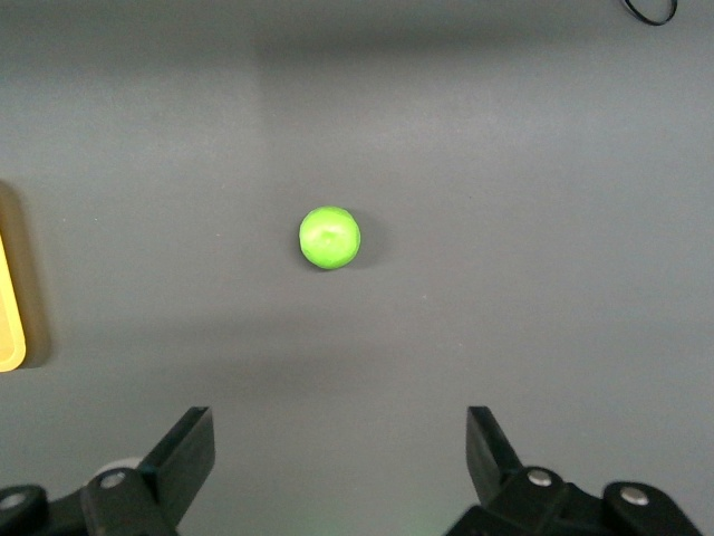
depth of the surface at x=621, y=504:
3.7 in
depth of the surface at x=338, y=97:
21.5 in
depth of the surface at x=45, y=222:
22.7 in
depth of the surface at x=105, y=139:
21.9 in
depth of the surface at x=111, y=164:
22.1 in
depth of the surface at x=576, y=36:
20.9 in
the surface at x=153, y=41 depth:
21.0 in
